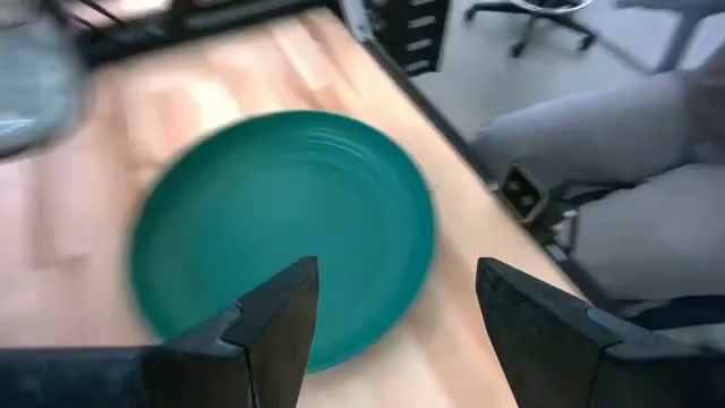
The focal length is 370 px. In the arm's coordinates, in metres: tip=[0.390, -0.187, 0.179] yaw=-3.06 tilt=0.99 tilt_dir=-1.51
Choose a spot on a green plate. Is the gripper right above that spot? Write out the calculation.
Green plate: at (298, 186)
Spot straight below the gripper: (371, 392)
Error right in the picture ≈ -0.067 m
Error up in the picture ≈ 0.171 m
Picture right, in the arm's axes = (cos(yaw), sin(yaw)) = (cos(-3.06), sin(-3.06)) = (-0.997, -0.082)
Picture up, in the arm's axes = (-sin(yaw), cos(yaw)) = (0.082, -0.997)
Move = error right × picture right + error up × picture up = -0.067 × (-0.997, -0.082) + 0.171 × (0.082, -0.997) = (0.081, -0.165) m
New position = tip + move = (0.390, -0.187) + (0.081, -0.165) = (0.471, -0.352) m
Distance to move = √(0.081² + (-0.165)²) = 0.184 m
Lined up (within 0.02 m)? 0.184 ≥ 0.02, so no
